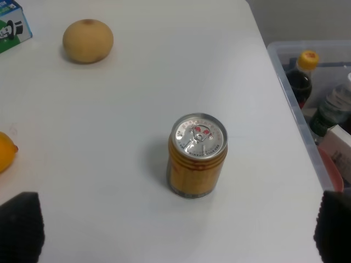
<question>would the gold can located at [197, 156] be more than 4 inches across
Return a boolean.</question>
<answer>false</answer>
<question>Checking: how far is the gold can located at [197, 156] from my camera right now (inches)?</question>
<answer>approx. 13.2 inches</answer>
<question>Sanity check: how long is the gold can located at [197, 156] really (inches)?</question>
<answer>approx. 4.1 inches</answer>
